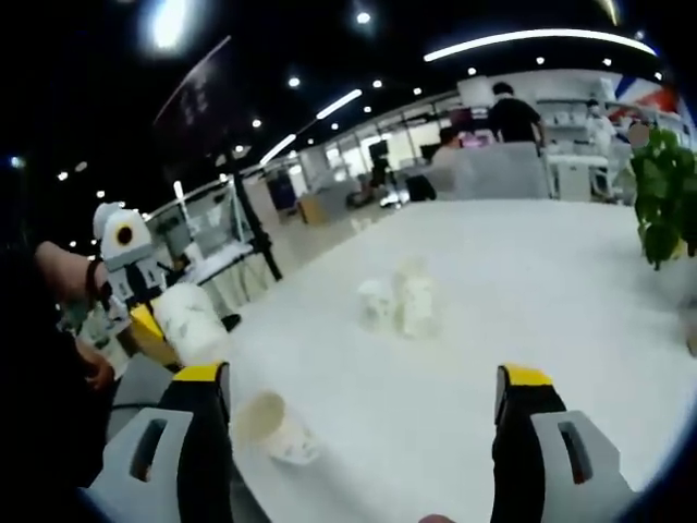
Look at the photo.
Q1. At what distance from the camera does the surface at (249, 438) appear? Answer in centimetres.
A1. Roughly 15.5 cm

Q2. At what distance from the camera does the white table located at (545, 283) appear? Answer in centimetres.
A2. Roughly 33.8 cm

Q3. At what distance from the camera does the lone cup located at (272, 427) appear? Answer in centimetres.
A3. Roughly 16.4 cm

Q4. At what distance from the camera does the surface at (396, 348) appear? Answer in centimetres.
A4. Roughly 34.5 cm

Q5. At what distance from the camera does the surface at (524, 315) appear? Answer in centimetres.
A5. Roughly 30.0 cm

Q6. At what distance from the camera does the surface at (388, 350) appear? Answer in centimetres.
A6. Roughly 34.8 cm

